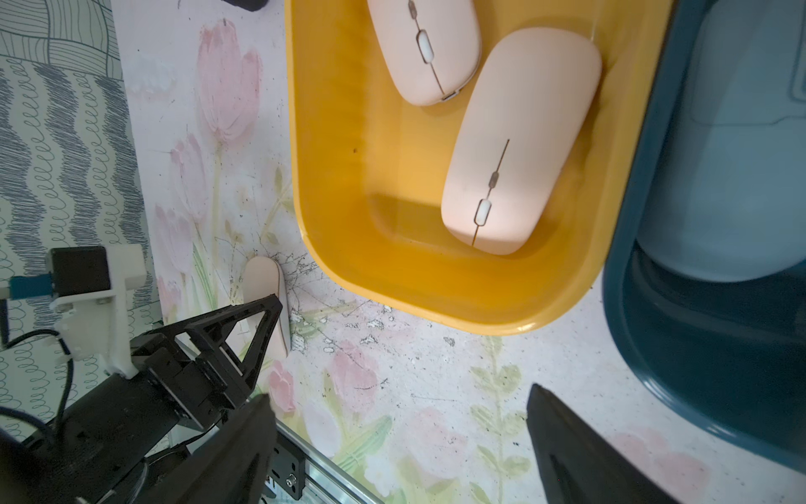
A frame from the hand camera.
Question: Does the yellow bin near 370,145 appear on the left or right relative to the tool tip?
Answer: left

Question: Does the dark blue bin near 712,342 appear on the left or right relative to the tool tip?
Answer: right

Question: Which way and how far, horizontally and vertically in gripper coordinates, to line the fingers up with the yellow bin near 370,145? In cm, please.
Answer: left 2.2 centimeters; up 5.7 centimeters

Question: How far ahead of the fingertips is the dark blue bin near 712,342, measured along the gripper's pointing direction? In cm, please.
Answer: about 3.7 centimeters

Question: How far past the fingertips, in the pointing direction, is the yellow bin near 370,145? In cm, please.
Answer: about 15.6 centimeters

